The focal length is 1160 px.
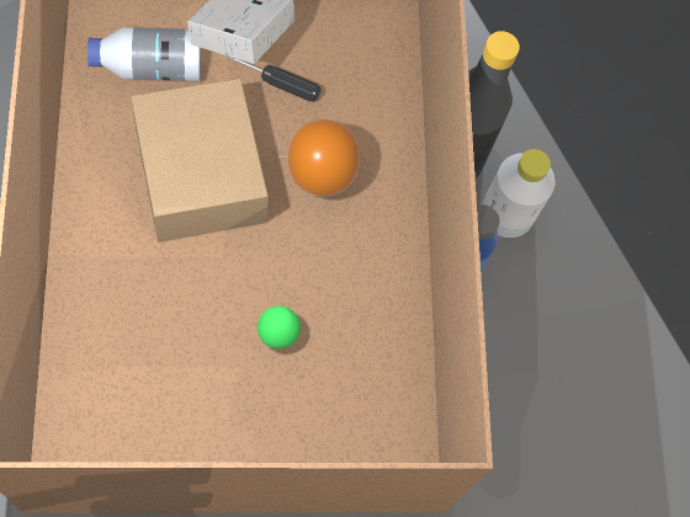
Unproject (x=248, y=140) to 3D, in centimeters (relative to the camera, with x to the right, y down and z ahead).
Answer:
(-9.7, -11.8, 116.3)

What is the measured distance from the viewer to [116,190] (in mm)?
1204

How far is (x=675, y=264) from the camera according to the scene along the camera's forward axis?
2013 millimetres

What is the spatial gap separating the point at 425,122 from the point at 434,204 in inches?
4.48

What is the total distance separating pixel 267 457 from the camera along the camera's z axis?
1.117m

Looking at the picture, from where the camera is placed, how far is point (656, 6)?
86.87 inches

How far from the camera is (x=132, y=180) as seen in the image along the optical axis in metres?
1.210

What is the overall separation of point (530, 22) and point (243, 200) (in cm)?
118.5

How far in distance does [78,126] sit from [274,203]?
225mm

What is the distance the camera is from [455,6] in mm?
1091

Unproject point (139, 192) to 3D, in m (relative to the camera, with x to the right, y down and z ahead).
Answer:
(-0.214, -0.069, 1.206)

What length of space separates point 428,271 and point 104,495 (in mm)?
407

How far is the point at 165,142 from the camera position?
1154 millimetres

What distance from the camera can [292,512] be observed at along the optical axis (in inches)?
43.38

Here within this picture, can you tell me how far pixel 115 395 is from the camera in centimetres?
112.6

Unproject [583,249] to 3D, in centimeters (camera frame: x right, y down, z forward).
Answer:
(25.4, -1.0, 123.2)
